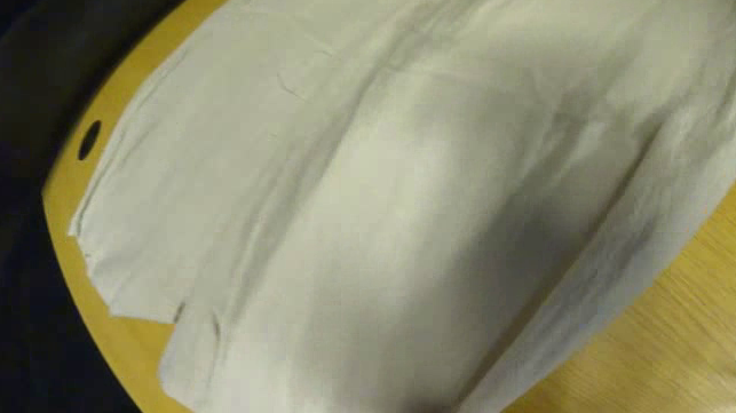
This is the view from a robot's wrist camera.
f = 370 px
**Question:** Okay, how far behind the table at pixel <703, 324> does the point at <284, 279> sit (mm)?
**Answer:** roughly 76 mm

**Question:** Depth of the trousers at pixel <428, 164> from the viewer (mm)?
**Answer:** roughly 155 mm

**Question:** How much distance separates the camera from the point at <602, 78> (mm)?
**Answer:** roughly 138 mm

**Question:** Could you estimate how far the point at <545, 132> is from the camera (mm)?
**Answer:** roughly 141 mm

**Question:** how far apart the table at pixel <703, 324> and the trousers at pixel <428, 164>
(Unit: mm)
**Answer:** roughly 144 mm

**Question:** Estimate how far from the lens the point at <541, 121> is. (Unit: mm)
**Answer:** roughly 142 mm

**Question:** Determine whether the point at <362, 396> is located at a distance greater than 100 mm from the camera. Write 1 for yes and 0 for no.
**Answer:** 1

